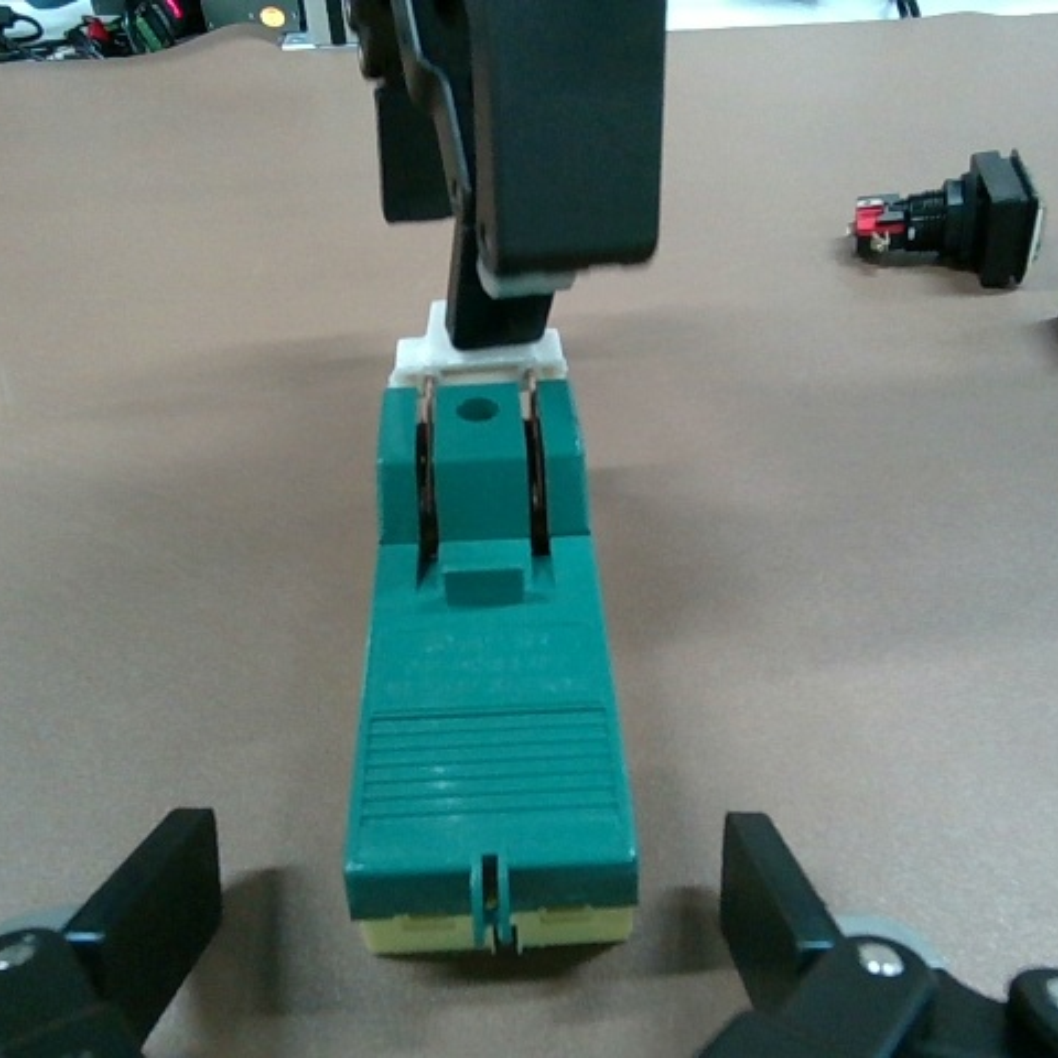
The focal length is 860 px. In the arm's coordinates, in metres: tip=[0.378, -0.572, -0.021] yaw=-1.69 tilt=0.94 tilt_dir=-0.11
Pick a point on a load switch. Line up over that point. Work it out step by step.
Load switch: at (492, 730)
Going straight down, the gripper lands at: (471, 861)
Offset right in the image ≈ 0.006 m
Offset up in the image ≈ 0.001 m
Image right, in the arm's axes = (cos(yaw), sin(yaw)) = (cos(-1.69), sin(-1.69)) = (-0.119, -0.993)
Image up, in the arm's axes = (-sin(yaw), cos(yaw)) = (0.993, -0.119)
Move = offset right * image right + offset up * image up = 0.006 * (-0.119, -0.993) + 0.001 * (0.993, -0.119) = (0.000, -0.006) m
Goal = tip + move = (0.378, -0.572) + (0.000, -0.006) = (0.378, -0.578) m
Distance to move = sqrt(0.000^2 + (-0.006)^2) = 0.006 m
Lined up to begin with (within 0.02 m)? 0.006 < 0.02, so yes
